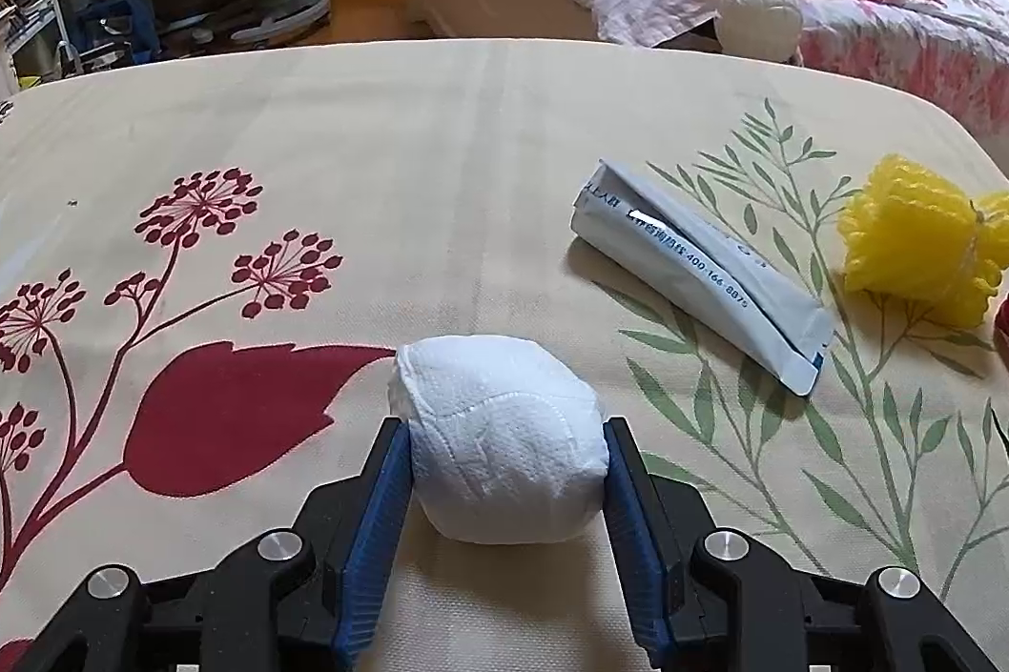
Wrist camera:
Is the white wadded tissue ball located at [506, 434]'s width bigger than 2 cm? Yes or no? Yes.
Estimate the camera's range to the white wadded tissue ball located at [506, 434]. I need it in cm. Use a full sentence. The camera sees the white wadded tissue ball located at [506, 434] at a depth of 10.8 cm.
